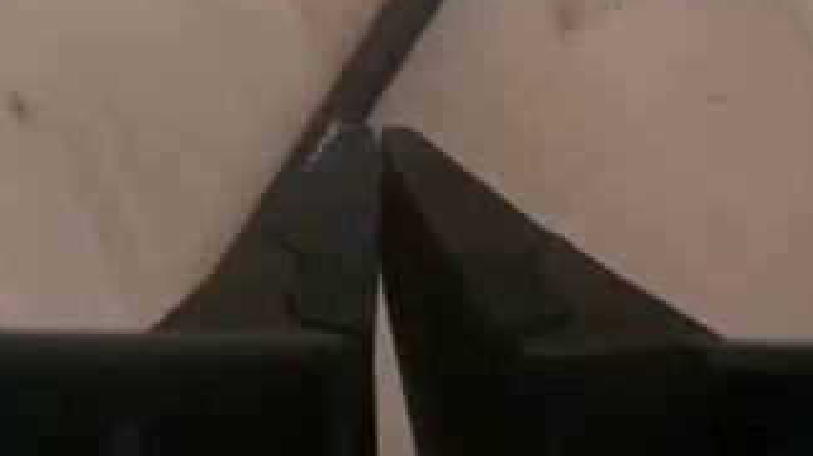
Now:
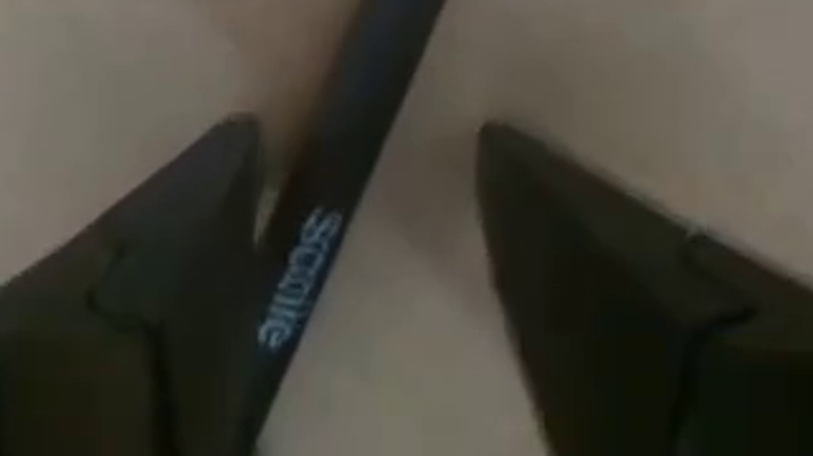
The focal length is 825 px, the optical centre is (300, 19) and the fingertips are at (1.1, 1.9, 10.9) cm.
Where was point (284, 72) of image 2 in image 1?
[331, 41]
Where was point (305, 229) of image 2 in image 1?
[330, 128]
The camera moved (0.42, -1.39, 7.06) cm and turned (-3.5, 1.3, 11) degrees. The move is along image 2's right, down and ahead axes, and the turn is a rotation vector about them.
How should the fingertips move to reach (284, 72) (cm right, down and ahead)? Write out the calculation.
Same point in image 1: (331, 41)
Lens distortion: small
Corrected for the turn = (331, 41) rotated by (3.5, -1.3, -11) degrees = (311, -14)
Disparity in y = -14 - 72 = -86 px
Pixels from centre = -14 - 19 = -33 px
Depth = (focal length * move down - pixels from centre * move ahead) / disparity = (825 * (-1.39) - (-33) * 7.06) / (-86) = (-1146.75 - (-232.98)) / (-86) = -913.77 / (-86) = 10.6 cm
Right of the camera = (x - centre x) * depth / focal length = (284 - 300) * 10.6 / 825 = -0.2 cm
Down from the camera = (y - centre y) * depth / focal length = (72 - 19) * 10.6 / 825 = 0.7 cm
Offset = (right, down, depth) - fingertips = (-0.2, 0.7, 10.6) - (1.1, 1.9, 10.9) = (-1.3, -1.2, -0.3) cm
Would closing now pinch that exact spot? maybe
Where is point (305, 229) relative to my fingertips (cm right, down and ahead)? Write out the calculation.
Same point in image 1: (330, 128)
Lens distortion: small
Corrected for the turn = (330, 128) rotated by (3.5, -1.3, -11) degrees = (327, 71)
Disparity in y = 71 - 229 = -158 px
Pixels from centre = 71 - 19 = 52 px
Depth = (focal length * move down - pixels from centre * move ahead) / disparity = (825 * (-1.39) - 52 * 7.06) / (-158) = (-1146.75 - 367.12) / (-158) = -1513.87 / (-158) = 9.6 cm
Right of the camera = (x - centre x) * depth / focal length = (305 - 300) * 9.6 / 825 = 0.1 cm
Down from the camera = (y - centre y) * depth / focal length = (229 - 19) * 9.6 / 825 = 2.4 cm
Offset = (right, down, depth) - fingertips = (0.1, 2.4, 9.6) - (1.1, 1.9, 10.9) = (-1.0, 0.5, -1.3) cm
Would closing now pinch that exact spot? yes
